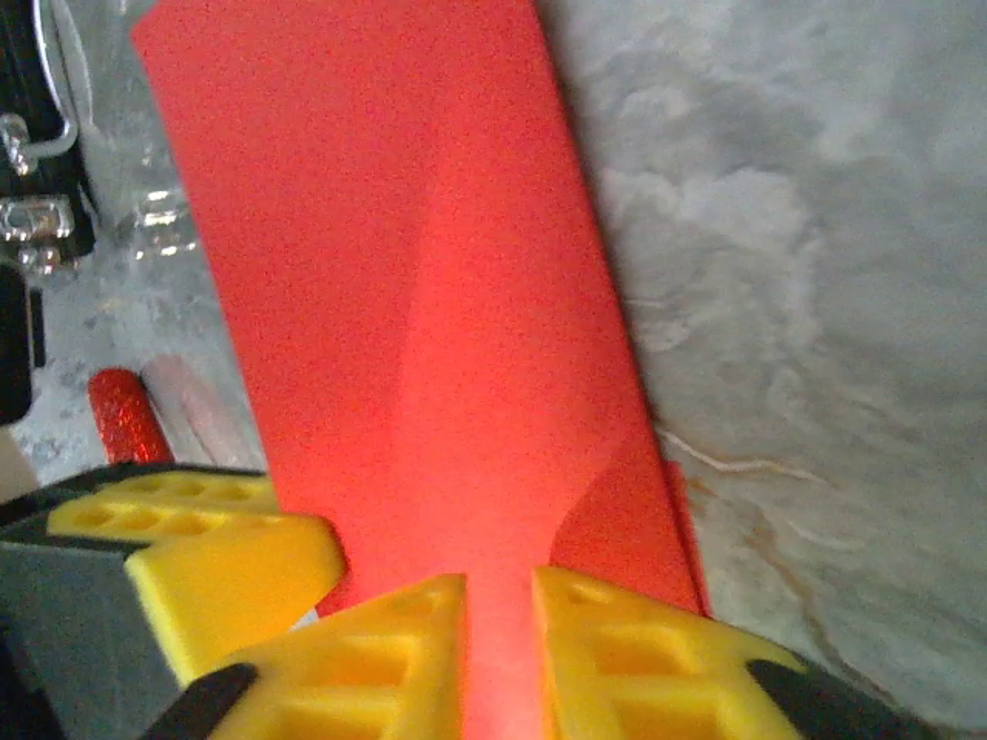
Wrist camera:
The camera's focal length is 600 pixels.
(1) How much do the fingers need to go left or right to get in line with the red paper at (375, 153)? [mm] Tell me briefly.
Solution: Looks like 19 millimeters left.
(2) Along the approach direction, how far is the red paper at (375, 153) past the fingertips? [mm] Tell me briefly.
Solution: 24 millimeters along the approach axis.
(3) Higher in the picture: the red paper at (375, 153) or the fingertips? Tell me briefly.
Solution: The red paper at (375, 153) is higher in the picture.
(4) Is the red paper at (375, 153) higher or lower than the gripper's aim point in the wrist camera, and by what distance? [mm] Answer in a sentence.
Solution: Shift 63 millimeters up to line up.
